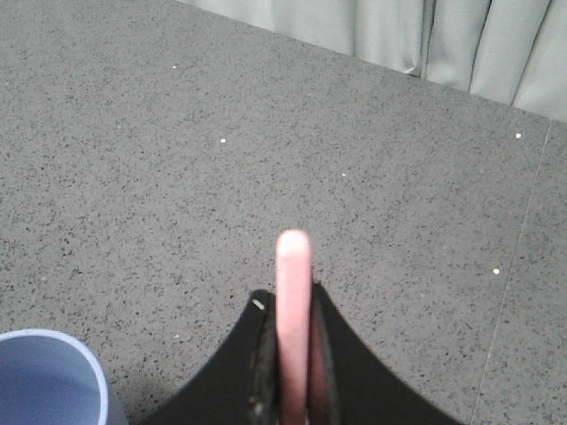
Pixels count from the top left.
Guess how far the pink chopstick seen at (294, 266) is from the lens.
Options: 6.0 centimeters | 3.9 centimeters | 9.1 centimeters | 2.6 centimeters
9.1 centimeters
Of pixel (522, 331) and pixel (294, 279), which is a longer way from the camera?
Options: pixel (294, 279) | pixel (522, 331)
pixel (522, 331)
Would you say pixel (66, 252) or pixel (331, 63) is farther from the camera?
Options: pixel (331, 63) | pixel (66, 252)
pixel (331, 63)
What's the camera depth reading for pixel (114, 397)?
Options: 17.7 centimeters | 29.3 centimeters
17.7 centimeters
